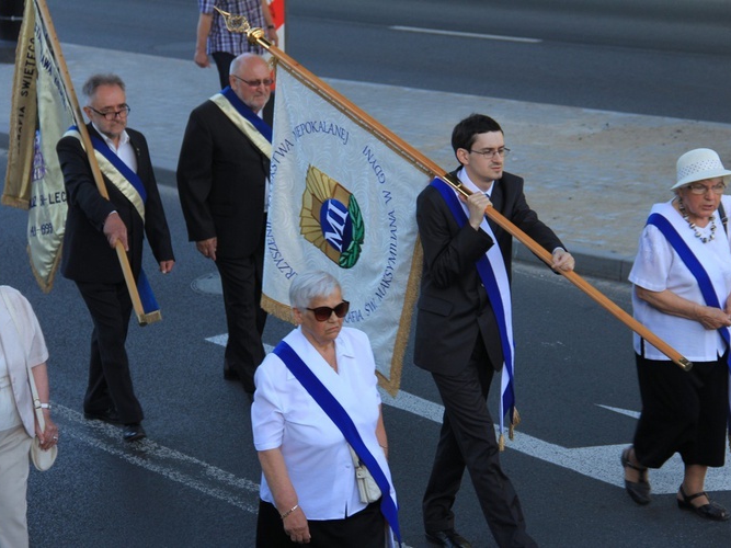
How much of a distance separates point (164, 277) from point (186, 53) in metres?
20.5

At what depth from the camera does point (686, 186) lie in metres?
11.9

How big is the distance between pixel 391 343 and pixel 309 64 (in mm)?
25924

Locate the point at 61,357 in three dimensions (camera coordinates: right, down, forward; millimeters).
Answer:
(-2017, 557, 16904)

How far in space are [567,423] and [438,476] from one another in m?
2.83

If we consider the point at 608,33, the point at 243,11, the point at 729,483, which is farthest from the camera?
the point at 608,33

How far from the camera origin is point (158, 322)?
18275mm

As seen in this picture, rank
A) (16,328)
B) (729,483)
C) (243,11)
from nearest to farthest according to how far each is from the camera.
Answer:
(16,328) → (729,483) → (243,11)

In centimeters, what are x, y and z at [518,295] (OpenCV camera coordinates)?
(116, 16, 1927)

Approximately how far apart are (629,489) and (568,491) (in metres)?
0.39

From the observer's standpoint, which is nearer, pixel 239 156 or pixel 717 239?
pixel 717 239

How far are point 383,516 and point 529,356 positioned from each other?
730 cm

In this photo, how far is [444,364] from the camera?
11.3m

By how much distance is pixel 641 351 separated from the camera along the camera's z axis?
12211 mm

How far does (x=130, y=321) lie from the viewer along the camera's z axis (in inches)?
714

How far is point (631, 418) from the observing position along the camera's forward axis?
14.7 metres

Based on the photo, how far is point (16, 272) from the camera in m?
20.4

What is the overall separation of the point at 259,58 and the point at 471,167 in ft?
13.1

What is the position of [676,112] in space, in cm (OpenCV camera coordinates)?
(374, -194, 3054)

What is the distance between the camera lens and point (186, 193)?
15.2 m

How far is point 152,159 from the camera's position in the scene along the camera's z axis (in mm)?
26905

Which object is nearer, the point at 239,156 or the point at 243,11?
the point at 239,156

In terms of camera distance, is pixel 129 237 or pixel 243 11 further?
pixel 243 11
